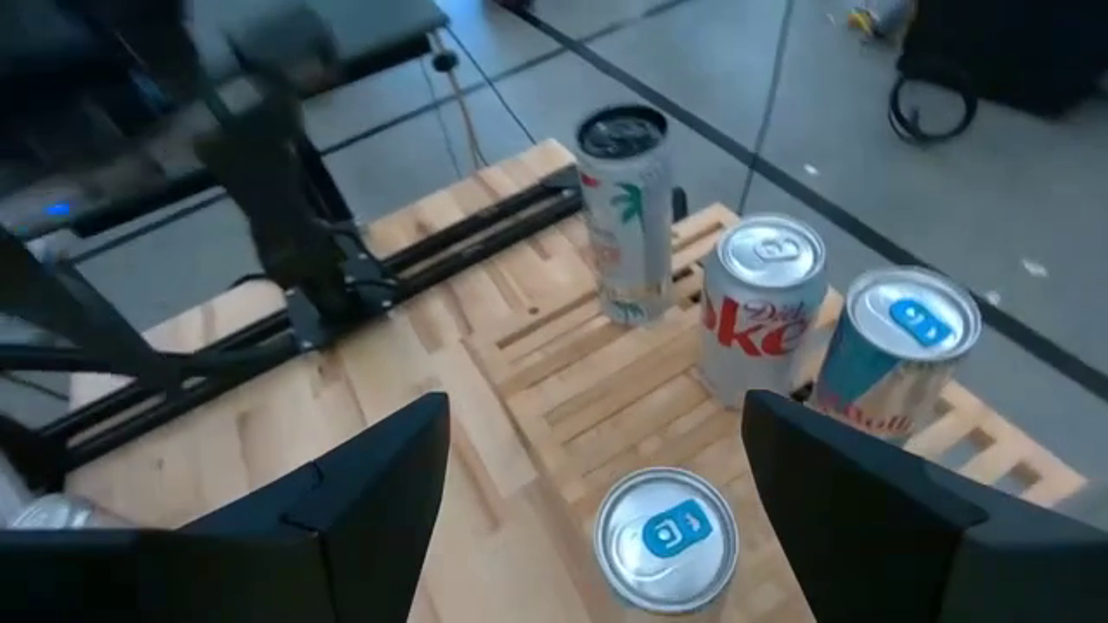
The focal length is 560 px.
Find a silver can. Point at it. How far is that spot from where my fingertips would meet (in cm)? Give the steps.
Where the fingertips would meet: at (604, 411), depth ≈ 10.9 cm
Silver can: at (764, 267), depth ≈ 29.2 cm
Forward = object depth − fingertip depth = 29.2 − 10.9 = 18.3 cm
Right of the fingertips ≈ 10.1 cm
Down from the fingertips ≈ -4.4 cm
Straight-line distance = √(forward² + right² + down²) = √(18.3² + 10.1² + (-4.4)²) = 21.4 cm
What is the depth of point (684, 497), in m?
0.213
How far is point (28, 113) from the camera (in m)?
0.168
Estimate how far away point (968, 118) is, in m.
1.936
